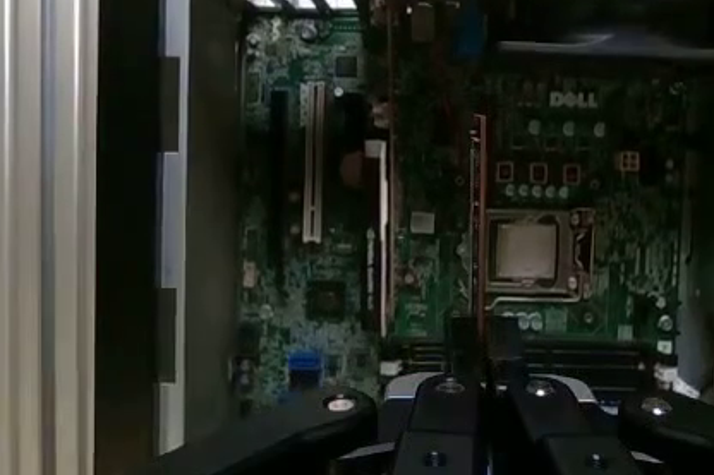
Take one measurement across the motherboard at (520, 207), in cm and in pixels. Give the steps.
Actual size ≈ 24.5 cm
Edge pixels: (245, 196), (684, 214)
Size in pixels = sqrt((684 - 245)^2 + (214 - 196)^2) = 439 px
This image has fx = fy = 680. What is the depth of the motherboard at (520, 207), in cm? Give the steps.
Depth = focal length * actual size / size in pixels = 680 * 24.5 / 439 = 37.9 cm
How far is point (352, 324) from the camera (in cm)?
37.9
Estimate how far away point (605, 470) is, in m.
0.089
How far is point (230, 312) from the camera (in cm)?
36.5
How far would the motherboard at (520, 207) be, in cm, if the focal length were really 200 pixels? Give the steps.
Depth = focal length * actual size / size in pixels = 200 * 24.5 / 439 = 11.2 cm
